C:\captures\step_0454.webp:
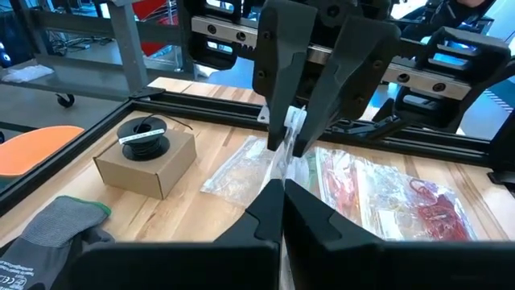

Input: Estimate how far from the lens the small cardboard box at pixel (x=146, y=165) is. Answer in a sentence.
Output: The distance from the camera to the small cardboard box at pixel (x=146, y=165) is 36.3 centimeters.
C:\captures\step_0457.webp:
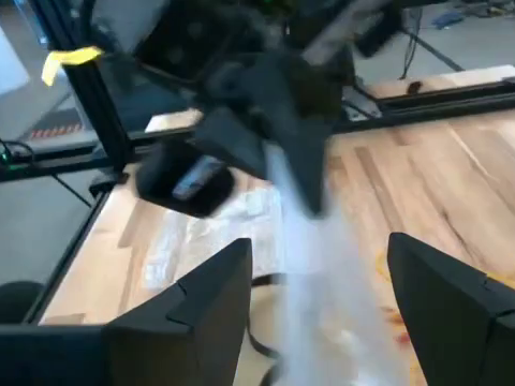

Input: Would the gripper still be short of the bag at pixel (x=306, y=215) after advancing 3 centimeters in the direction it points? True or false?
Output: true
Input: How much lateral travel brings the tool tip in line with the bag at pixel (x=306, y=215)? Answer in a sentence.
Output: The TCP must translate sideways to align with the bag at pixel (x=306, y=215), by 0.2 centimeters left.
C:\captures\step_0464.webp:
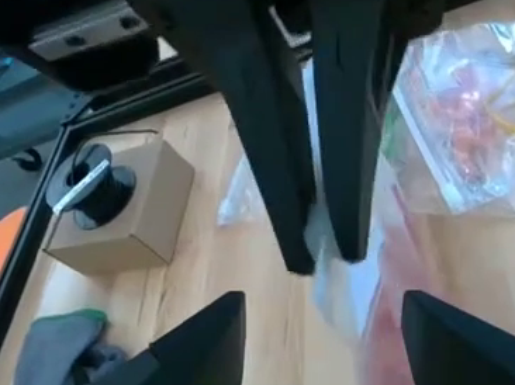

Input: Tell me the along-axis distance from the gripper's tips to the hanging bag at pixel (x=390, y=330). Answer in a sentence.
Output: The axial distance from the jaws to the hanging bag at pixel (x=390, y=330) is 15.1 centimeters.
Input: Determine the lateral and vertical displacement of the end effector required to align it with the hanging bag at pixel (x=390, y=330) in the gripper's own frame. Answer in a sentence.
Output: The in-plane displacement between the gripper axis and the hanging bag at pixel (x=390, y=330) amounts to 5.4 centimeters right and 9.8 centimeters down.
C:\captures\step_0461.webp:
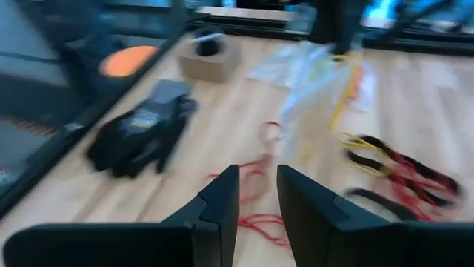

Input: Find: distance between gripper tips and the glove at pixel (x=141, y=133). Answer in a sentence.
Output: The gap from the gripper tips to the glove at pixel (x=141, y=133) is around 34.4 centimeters.
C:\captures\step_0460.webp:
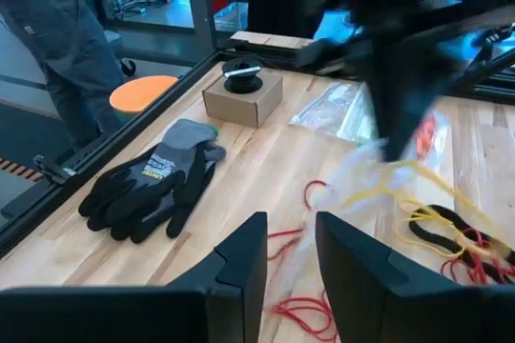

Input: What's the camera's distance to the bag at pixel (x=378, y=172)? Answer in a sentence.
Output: From the viewpoint of this photo, the bag at pixel (x=378, y=172) is 44.6 centimeters away.
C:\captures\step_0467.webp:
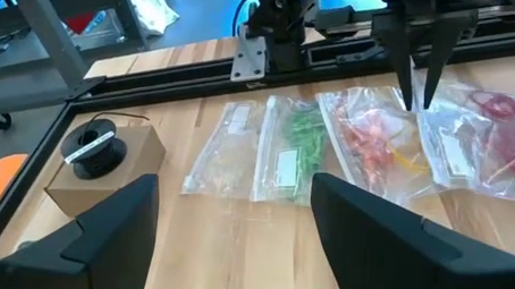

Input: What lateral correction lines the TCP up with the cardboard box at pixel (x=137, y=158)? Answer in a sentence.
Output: For the fingers to line up with the cardboard box at pixel (x=137, y=158), the hand should shift 8.9 centimeters left.
